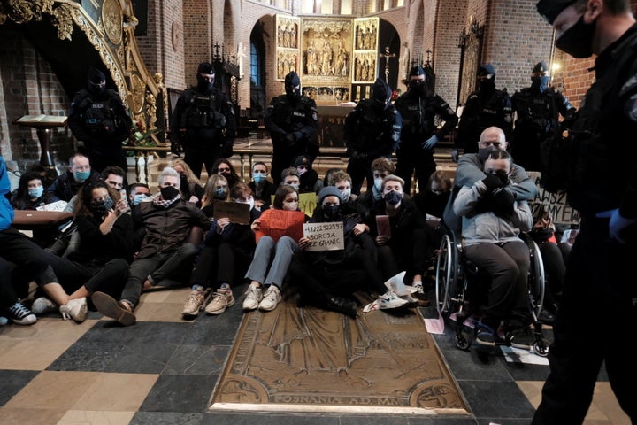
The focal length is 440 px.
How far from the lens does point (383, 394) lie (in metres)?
2.64

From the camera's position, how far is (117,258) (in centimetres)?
403

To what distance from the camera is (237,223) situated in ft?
14.0

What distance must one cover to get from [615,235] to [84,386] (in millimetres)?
2843

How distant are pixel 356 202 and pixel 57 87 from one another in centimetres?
738

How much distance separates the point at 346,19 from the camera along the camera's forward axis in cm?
2250

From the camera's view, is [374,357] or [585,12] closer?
[585,12]

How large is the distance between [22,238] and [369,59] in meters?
20.3

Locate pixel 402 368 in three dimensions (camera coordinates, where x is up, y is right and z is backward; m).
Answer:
(-1.03, 0.56, -2.91)

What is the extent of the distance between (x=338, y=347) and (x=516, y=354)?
4.10 feet

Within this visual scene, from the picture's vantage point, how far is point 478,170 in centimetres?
344

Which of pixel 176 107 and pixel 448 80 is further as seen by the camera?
pixel 448 80

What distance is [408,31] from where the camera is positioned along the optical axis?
67.9ft

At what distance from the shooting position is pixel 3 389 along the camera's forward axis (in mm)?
2623

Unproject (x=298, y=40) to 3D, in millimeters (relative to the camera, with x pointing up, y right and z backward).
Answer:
(8753, -1013, -22500)

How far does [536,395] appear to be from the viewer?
2.65 m

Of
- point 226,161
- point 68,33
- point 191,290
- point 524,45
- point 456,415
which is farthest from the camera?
point 524,45

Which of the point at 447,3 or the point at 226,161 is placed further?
the point at 447,3

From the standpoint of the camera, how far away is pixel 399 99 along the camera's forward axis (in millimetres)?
5789

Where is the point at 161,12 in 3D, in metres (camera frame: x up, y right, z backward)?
(4.69, -3.69, -10.40)

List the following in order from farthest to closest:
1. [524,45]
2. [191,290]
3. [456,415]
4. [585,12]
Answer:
[524,45] > [191,290] > [456,415] > [585,12]

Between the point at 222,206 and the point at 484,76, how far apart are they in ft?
11.8

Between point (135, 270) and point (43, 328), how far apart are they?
0.82 meters
